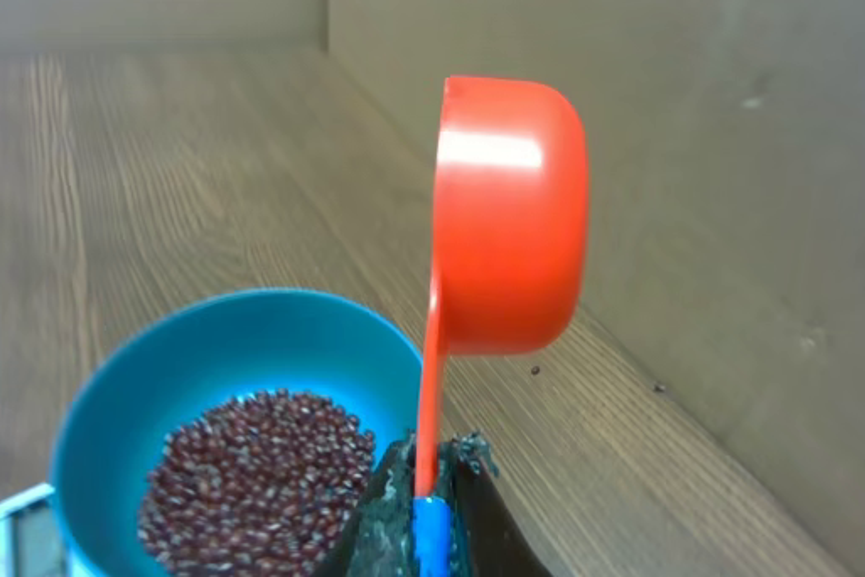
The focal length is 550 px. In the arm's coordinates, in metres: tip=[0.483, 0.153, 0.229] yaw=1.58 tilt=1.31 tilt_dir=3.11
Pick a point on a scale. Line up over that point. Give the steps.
Scale: at (9, 537)
Spot straight below the gripper: below the image
Error right in the image ≈ -0.188 m
Error up in the image ≈ 0.074 m
Image right, in the arm's axes = (cos(yaw), sin(yaw)) = (cos(1.58), sin(1.58)) = (-0.009, 1.000)
Image up, in the arm's axes = (-sin(yaw), cos(yaw)) = (-1.000, -0.009)
Move = error right × image right + error up × image up = -0.188 × (-0.009, 1.000) + 0.074 × (-1.000, -0.009) = (-0.072, -0.189) m
Goal = tip + move = (0.483, 0.153) + (-0.072, -0.189) = (0.411, -0.036) m
Distance to move = √((-0.072)² + (-0.189)²) = 0.202 m
Lined up already (within 0.02 m)? 0.202 ≥ 0.02, so no
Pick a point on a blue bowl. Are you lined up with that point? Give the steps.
Blue bowl: at (257, 339)
Spot straight below the gripper: below the image
Error right in the image ≈ -0.085 m
Error up in the image ≈ 0.170 m
Image right, in the arm's axes = (cos(yaw), sin(yaw)) = (cos(1.58), sin(1.58)) = (-0.009, 1.000)
Image up, in the arm's axes = (-sin(yaw), cos(yaw)) = (-1.000, -0.009)
Move = error right × image right + error up × image up = -0.085 × (-0.009, 1.000) + 0.170 × (-1.000, -0.009) = (-0.169, -0.087) m
Goal = tip + move = (0.483, 0.153) + (-0.169, -0.087) = (0.314, 0.066) m
Distance to move = √((-0.169)² + (-0.087)²) = 0.190 m
Lined up (within 0.02 m)? 0.190 ≥ 0.02, so no
